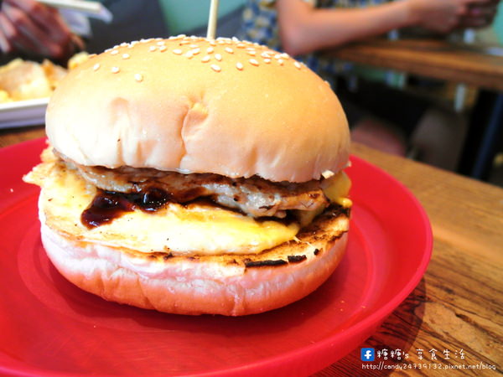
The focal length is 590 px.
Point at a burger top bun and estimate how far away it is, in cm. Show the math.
Pixel: (199, 110)
Edge pixels: (51, 100), (345, 122)
Span in the image = sqrt((345 - 51)^2 + (122 - 100)^2) = 295 px
Real span: about 10.5 cm
Depth = focal length * real span / span in the image = 590 * 10.5 / 295 = 21.0 cm
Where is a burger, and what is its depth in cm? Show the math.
Pixel: (195, 176)
Edge pixels: (37, 166), (349, 188)
Span in the image = sqrt((349 - 37)^2 + (188 - 166)^2) = 313 px
Real span: about 11.2 cm
Depth = focal length * real span / span in the image = 590 * 11.2 / 313 = 21.1 cm
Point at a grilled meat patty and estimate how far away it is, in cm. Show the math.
Pixel: (211, 186)
Edge pixels: (68, 166), (327, 201)
Span in the image = sqrt((327 - 68)^2 + (201 - 166)^2) = 261 px
Real span: about 9.7 cm
Depth = focal length * real span / span in the image = 590 * 9.7 / 261 = 21.9 cm
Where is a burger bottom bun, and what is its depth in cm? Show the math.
Pixel: (204, 272)
Edge pixels: (63, 275), (334, 267)
Span in the image = sqrt((334 - 63)^2 + (275 - 267)^2) = 271 px
Real span: about 9.5 cm
Depth = focal length * real span / span in the image = 590 * 9.5 / 271 = 20.7 cm
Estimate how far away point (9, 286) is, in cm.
22.2
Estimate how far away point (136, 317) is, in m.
0.212
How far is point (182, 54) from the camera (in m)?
0.221
